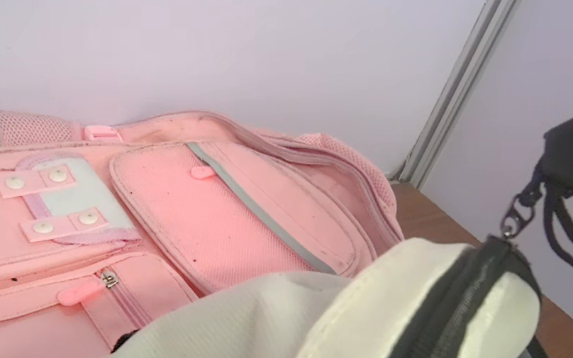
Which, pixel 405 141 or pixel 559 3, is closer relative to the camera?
pixel 559 3

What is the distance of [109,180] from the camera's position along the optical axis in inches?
14.65

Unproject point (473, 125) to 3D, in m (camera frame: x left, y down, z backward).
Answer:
(-0.261, -0.064, -0.713)

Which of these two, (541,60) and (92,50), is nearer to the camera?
(92,50)

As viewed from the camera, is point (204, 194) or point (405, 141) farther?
point (405, 141)

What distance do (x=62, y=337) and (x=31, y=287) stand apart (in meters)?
0.039

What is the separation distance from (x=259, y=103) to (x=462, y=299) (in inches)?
18.96

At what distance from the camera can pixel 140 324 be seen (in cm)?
27.3

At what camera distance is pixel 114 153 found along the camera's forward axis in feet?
1.309

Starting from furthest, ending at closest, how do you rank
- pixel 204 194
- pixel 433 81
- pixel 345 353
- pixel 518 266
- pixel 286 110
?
pixel 433 81
pixel 286 110
pixel 204 194
pixel 518 266
pixel 345 353

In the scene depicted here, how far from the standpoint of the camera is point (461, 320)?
3.70 inches

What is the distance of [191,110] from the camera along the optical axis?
1.525 ft

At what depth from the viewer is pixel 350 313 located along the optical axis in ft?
0.316

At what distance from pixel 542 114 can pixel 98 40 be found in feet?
1.772

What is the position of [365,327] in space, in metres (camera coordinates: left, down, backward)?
(-0.015, 0.028, -0.091)

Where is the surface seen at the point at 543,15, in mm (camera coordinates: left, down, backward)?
(-315, -182, -650)

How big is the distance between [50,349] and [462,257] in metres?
0.232

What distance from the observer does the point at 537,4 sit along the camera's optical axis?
2.156ft

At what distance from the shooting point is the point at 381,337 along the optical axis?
88 mm

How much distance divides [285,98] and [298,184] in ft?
0.630

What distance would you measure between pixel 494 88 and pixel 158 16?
46.6 centimetres

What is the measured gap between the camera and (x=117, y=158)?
385mm

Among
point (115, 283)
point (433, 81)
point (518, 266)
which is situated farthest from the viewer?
point (433, 81)
